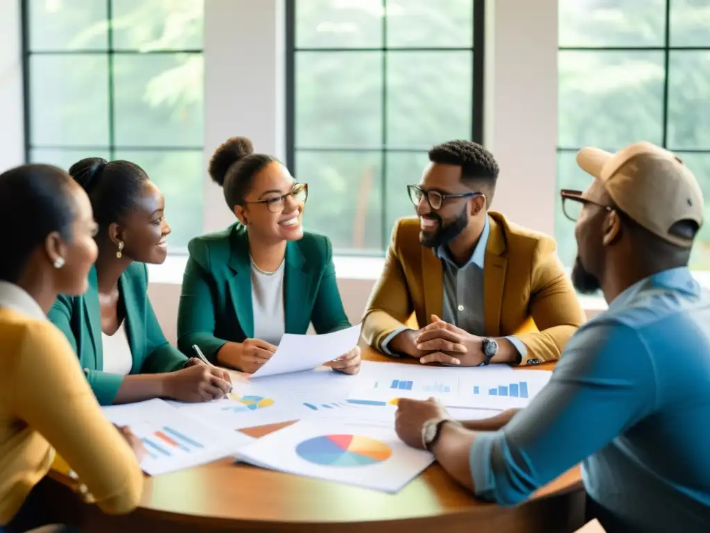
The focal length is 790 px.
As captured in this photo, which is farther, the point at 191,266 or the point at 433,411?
the point at 191,266

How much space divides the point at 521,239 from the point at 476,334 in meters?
0.33

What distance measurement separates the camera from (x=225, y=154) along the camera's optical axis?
2637mm

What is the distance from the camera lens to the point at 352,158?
4.37 metres

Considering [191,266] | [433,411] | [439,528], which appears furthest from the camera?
[191,266]

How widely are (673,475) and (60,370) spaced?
969 mm

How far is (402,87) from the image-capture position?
4.27 m

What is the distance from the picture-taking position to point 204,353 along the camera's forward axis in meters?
2.21

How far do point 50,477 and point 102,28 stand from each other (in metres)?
3.68

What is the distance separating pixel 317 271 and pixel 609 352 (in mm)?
1440

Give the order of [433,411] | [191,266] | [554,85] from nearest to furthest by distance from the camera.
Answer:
[433,411] < [191,266] < [554,85]

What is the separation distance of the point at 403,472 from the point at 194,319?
1.16 meters

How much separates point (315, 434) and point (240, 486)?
9.7 inches

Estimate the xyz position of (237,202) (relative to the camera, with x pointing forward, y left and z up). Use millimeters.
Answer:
(2504, 373, 201)

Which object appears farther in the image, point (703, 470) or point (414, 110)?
point (414, 110)

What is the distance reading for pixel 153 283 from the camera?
404 cm

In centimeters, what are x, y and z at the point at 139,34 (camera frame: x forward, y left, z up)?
(447, 122, 131)

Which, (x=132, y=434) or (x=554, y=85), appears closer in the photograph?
(x=132, y=434)

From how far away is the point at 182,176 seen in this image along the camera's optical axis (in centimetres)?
451

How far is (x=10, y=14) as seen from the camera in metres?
4.43

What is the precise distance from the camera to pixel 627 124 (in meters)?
4.21

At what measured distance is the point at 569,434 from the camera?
4.00ft

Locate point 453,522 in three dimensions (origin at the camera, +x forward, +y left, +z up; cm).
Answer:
(124, -15, -40)
